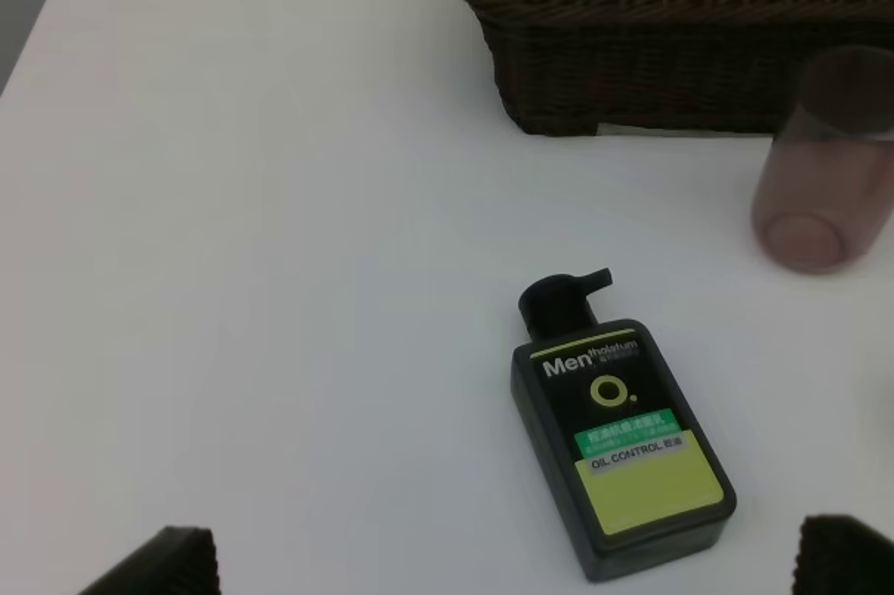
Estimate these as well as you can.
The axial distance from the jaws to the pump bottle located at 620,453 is 0.22 meters.
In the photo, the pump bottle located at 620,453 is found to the right of the gripper.
